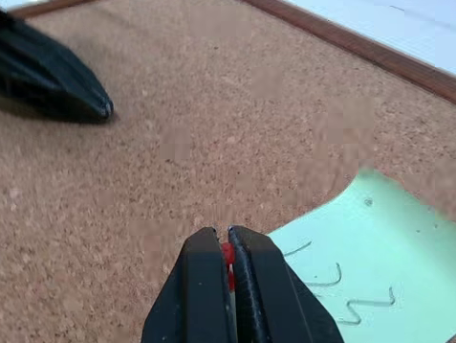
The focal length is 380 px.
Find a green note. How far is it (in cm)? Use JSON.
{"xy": [401, 277], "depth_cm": 10.7}
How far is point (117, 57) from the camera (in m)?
0.205
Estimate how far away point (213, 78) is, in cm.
18.5
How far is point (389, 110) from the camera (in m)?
0.162
